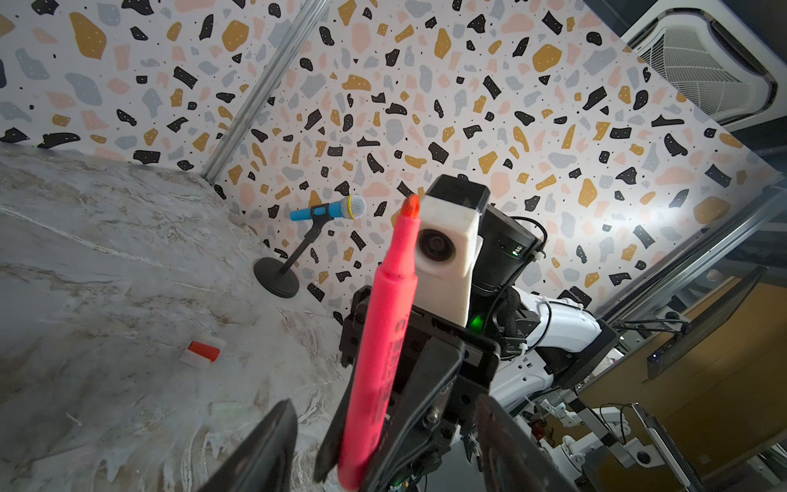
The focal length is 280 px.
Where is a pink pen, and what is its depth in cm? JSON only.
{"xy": [394, 285], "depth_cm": 9.0}
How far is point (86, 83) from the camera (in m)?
0.46
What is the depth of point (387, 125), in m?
0.71
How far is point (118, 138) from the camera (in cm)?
55.8
